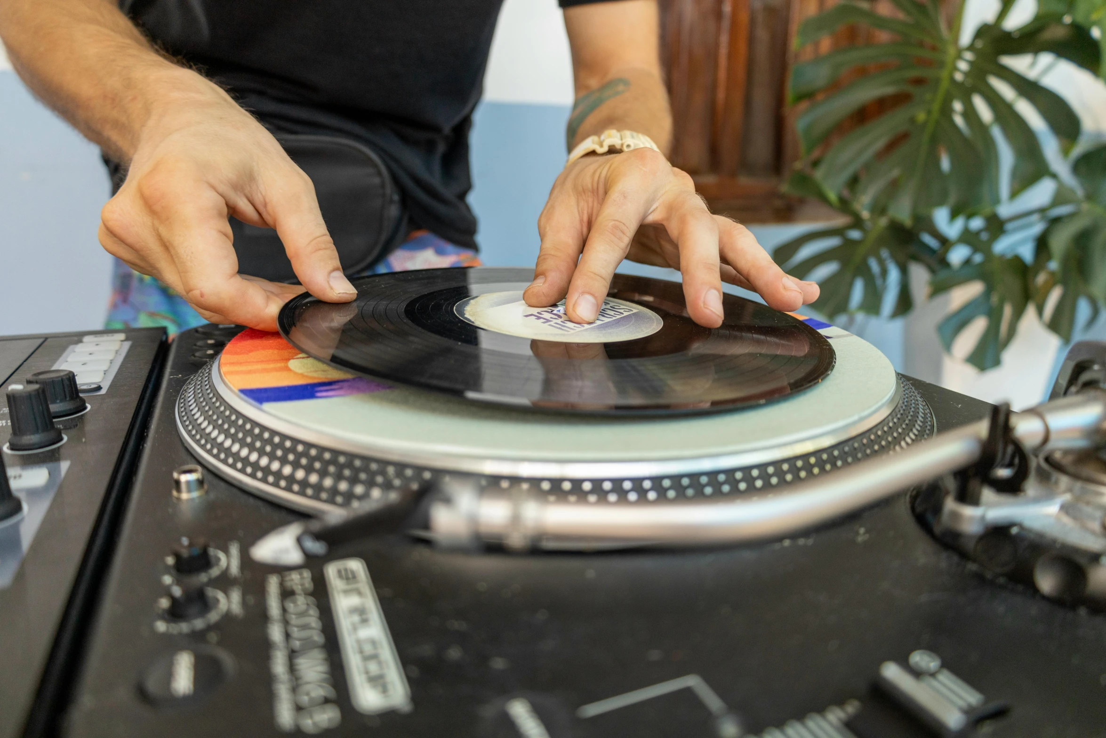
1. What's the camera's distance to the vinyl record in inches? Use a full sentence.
Along the camera's viewing axis, the vinyl record is 17.1 inches out.
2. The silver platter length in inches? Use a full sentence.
The object referred to as the silver platter is roughly 11.2 inches long.
